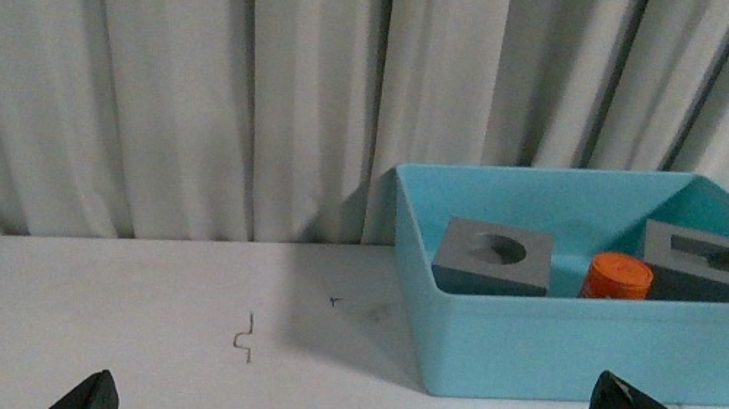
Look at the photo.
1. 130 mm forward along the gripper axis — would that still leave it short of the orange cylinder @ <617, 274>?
yes
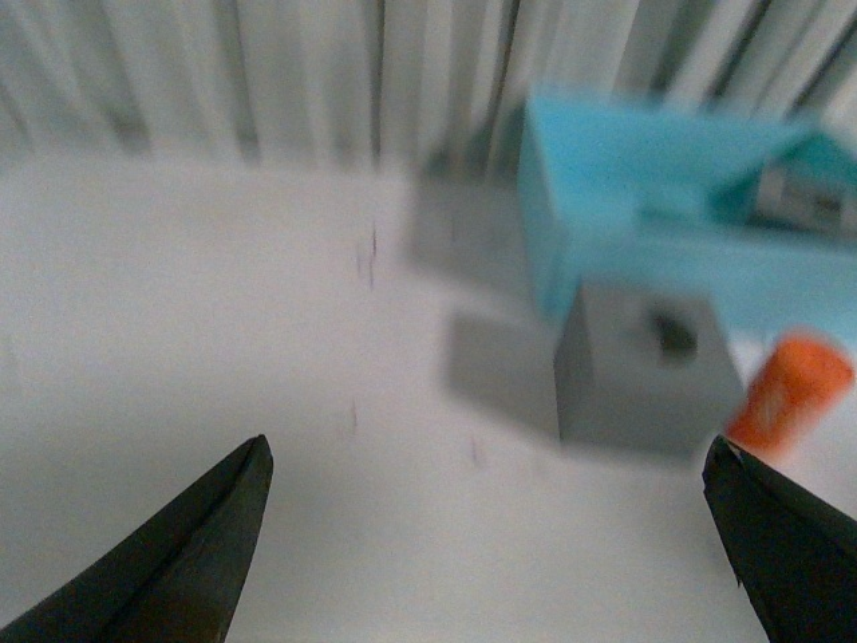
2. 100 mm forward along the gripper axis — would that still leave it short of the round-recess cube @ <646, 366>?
yes
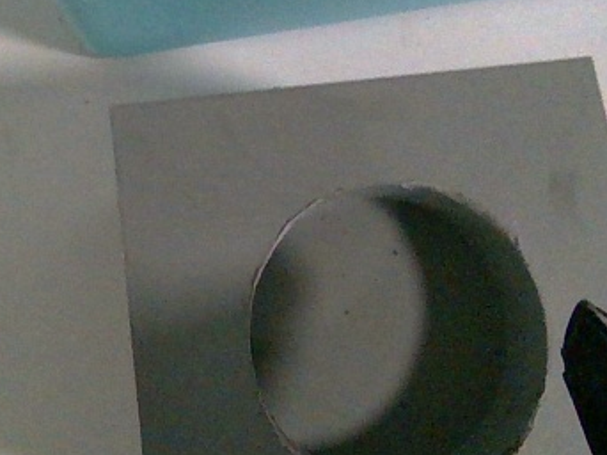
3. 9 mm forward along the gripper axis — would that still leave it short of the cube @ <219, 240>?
yes
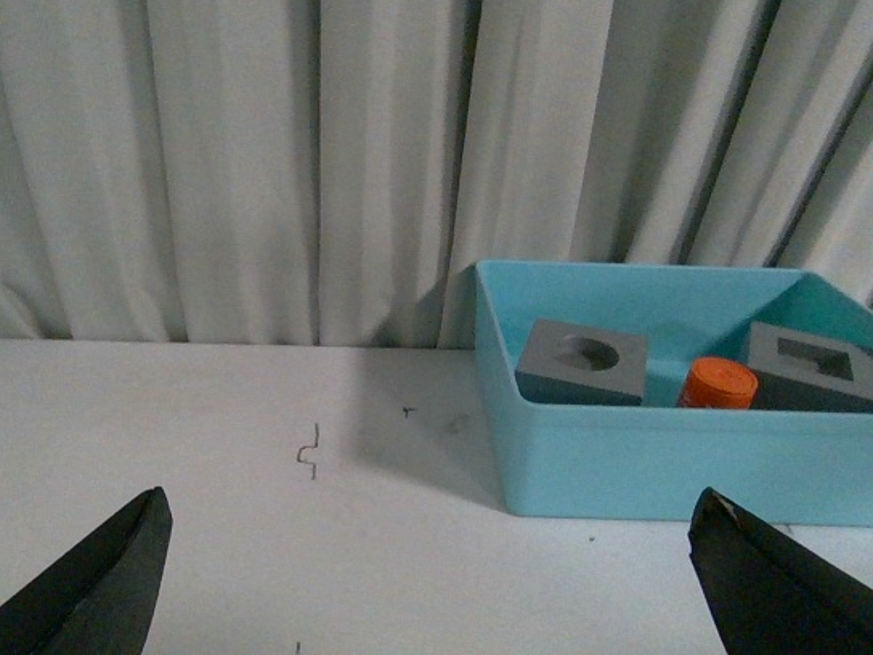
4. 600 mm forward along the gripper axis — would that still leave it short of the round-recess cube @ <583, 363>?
no
